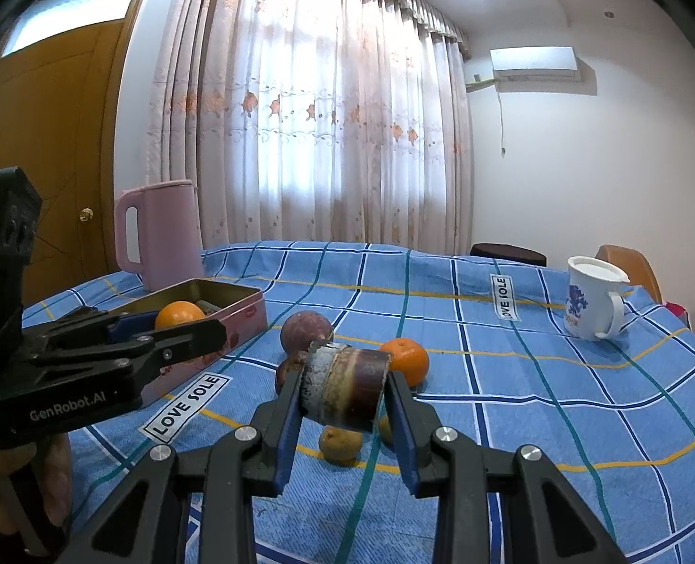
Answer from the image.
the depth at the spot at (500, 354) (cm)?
27.1

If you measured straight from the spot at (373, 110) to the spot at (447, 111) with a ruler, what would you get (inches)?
35.6

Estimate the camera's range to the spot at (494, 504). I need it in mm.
109

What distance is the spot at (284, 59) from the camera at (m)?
1.137

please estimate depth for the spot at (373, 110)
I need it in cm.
148.1

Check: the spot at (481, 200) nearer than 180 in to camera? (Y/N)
Y

